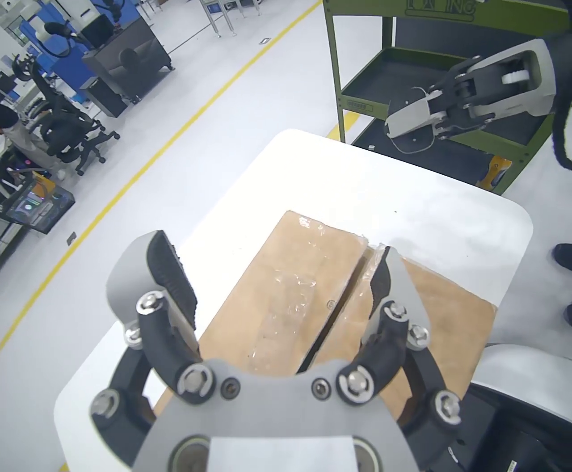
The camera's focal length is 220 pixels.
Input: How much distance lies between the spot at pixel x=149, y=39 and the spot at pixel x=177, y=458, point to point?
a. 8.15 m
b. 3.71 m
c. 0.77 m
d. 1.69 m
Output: b
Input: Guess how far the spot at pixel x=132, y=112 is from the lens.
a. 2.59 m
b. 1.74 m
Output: a
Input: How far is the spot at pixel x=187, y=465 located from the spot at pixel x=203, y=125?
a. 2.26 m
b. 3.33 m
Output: a
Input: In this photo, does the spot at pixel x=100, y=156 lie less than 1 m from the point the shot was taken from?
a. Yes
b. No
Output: b
